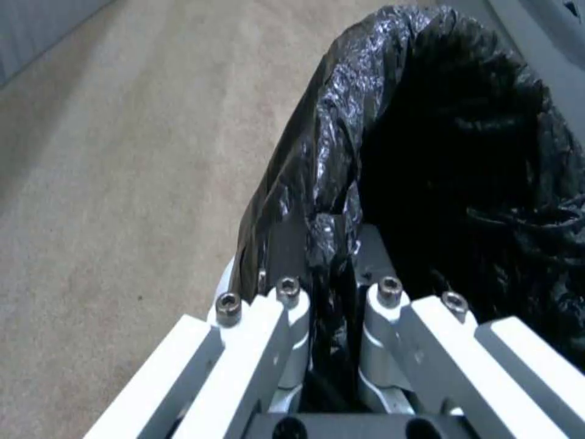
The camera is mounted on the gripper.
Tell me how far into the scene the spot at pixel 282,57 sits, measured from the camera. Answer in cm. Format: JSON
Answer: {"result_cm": 91.1}
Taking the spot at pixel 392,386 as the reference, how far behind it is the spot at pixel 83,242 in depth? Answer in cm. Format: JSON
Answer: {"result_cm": 39.5}
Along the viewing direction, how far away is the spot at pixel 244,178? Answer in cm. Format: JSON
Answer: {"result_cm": 65.3}
